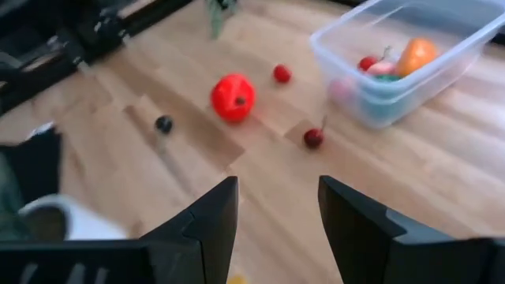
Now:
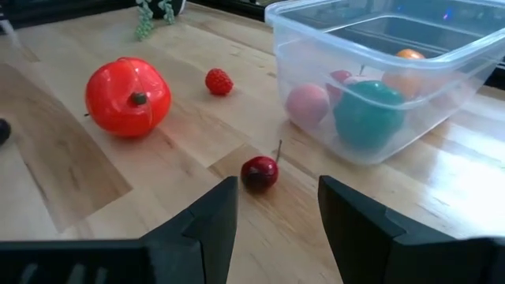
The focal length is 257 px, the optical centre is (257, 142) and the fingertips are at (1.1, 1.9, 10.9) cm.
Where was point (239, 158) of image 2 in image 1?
[301, 129]
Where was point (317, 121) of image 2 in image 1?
[348, 101]
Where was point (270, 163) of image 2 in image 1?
[318, 133]
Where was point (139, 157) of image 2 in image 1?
[244, 132]
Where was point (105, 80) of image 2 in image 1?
[222, 92]
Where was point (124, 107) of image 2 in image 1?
[233, 106]
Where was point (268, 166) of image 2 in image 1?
[318, 135]
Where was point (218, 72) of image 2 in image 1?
[282, 68]
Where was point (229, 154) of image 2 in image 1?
[294, 126]
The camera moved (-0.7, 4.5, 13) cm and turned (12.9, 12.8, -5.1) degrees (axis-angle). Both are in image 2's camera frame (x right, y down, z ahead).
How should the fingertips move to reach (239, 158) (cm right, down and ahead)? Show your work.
Same point in image 1: (301, 129)
Lens distortion: small
Without the rotation = (301, 129) rotated by (-12.9, -12.8, 5.1) degrees = (242, 189)
Disparity in y = 189 - 158 = 31 px
Pixels from centre = 189 - 142 = 47 px
Depth = (focal length × move down - pixels from centre × move ahead) / disparity = (257 × 4.5 - 47 × 13) / 31 = (1156.5 - 611) / 31 = 545.5 / 31 = 17.6 cm
Right of the camera = (x - centre x) × depth / focal length = (239 - 257) × 17.6 / 257 = -1.2 cm
Down from the camera = (y - centre y) × depth / focal length = (158 - 142) × 17.6 / 257 = 1.1 cm
Offset = (right, down, depth) - fingertips = (-1.2, 1.1, 17.6) - (1.1, 1.9, 10.9) = (-2.3, -0.8, 6.7) cm
Would the fingertips close on that exact spot? no
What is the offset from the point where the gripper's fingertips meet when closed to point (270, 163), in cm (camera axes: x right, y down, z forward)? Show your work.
Same point in image 1: (318, 133)
Lens distortion: small
Without the rotation = (318, 133) rotated by (-12.9, -12.8, 5.1) degrees = (258, 194)
Disparity in y = 194 - 163 = 31 px
Pixels from centre = 194 - 142 = 52 px
Depth = (focal length × move down - pixels from centre × move ahead) / disparity = (257 × 4.5 - 52 × 13) / 31 = (1156.5 - 676) / 31 = 480.5 / 31 = 15.5 cm
Right of the camera = (x - centre x) × depth / focal length = (270 - 257) × 15.5 / 257 = 0.8 cm
Down from the camera = (y - centre y) × depth / focal length = (163 - 142) × 15.5 / 257 = 1.3 cm
Offset = (right, down, depth) - fingertips = (0.8, 1.3, 15.5) - (1.1, 1.9, 10.9) = (-0.3, -0.6, 4.6) cm
Would the fingertips close on that exact spot? no
